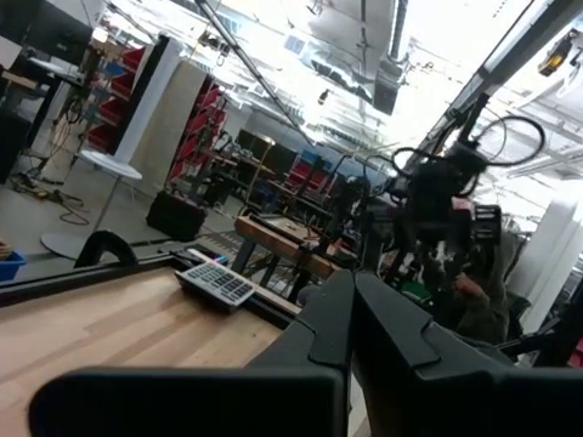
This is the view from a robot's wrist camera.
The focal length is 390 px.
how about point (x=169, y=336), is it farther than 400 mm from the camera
Yes
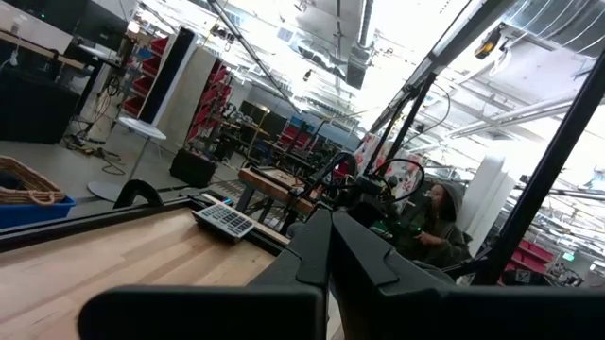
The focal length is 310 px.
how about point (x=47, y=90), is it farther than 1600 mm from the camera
Yes
